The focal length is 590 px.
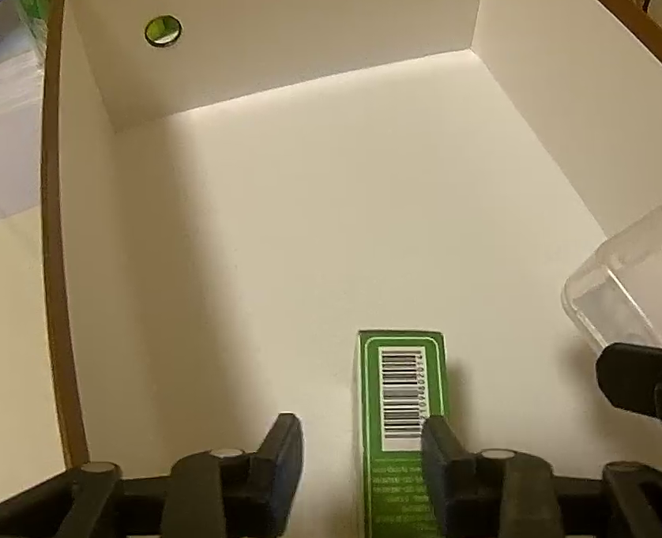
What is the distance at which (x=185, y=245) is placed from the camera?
0.966ft

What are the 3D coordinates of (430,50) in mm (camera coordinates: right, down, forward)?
(64, -145, 367)

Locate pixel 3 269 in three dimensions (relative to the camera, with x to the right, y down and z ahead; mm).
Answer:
(-182, -1, 292)

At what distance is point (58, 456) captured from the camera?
239 mm

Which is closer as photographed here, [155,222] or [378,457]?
[378,457]

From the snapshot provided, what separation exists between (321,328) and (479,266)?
85mm

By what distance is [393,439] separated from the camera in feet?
0.604

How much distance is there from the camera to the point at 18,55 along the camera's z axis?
0.395 meters

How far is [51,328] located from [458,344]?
180 mm

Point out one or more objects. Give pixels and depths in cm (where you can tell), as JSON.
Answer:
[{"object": "clear plastic container", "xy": [656, 267]}, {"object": "slim green barcoded carton", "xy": [401, 417], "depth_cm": 18.8}]

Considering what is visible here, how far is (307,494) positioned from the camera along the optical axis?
22.9 centimetres

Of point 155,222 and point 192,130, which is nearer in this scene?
point 155,222

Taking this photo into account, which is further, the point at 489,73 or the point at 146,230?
the point at 489,73

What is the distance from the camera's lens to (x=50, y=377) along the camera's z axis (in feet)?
0.853

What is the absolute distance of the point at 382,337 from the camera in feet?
0.670

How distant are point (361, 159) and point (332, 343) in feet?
0.368

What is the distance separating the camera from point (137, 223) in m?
0.301

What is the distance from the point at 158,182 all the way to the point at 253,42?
0.096 meters
